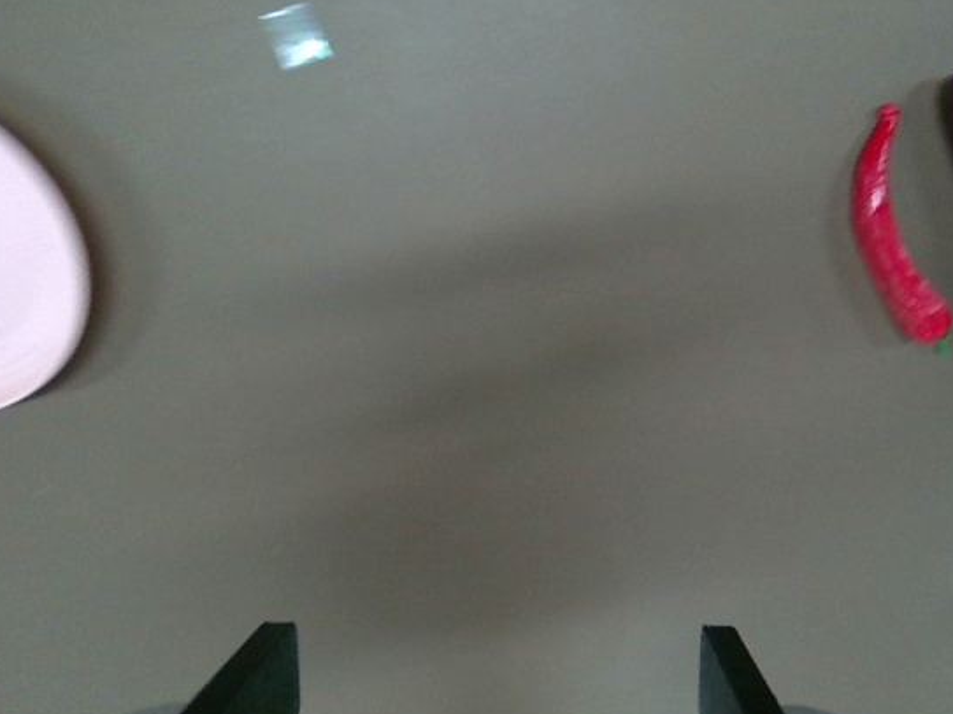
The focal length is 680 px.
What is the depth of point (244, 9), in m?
0.378
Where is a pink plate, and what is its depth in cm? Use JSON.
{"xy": [34, 269], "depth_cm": 40.8}
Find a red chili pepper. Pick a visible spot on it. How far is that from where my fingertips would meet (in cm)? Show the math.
Where the fingertips would meet: at (501, 640), depth ~ 16.4 cm
Red chili pepper: at (918, 309), depth ~ 45.4 cm
Forward = object depth - fingertip depth = 45.4 - 16.4 = 29.0 cm
Right of the fingertips ~ 26.2 cm
Down from the fingertips ~ -11.2 cm
Total distance = sqrt(forward**2 + right**2 + down**2) = sqrt(29.0**2 + 26.2**2 + (-11.2)**2) = 40.7 cm
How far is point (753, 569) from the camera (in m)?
0.538
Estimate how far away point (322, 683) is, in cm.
54.1
